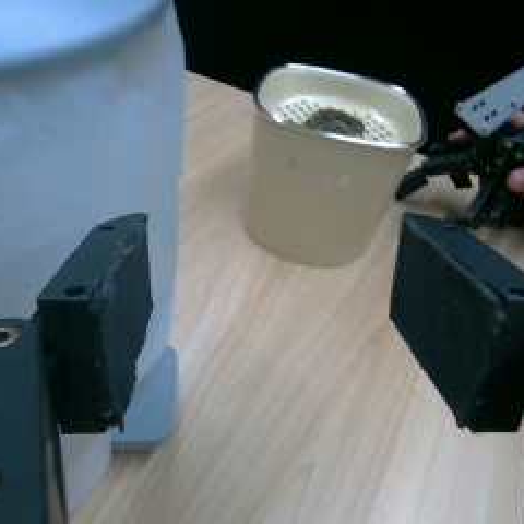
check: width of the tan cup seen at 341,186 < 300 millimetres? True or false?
true
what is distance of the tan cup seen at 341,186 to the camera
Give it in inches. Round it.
15 inches
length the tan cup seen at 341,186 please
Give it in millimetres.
188 millimetres
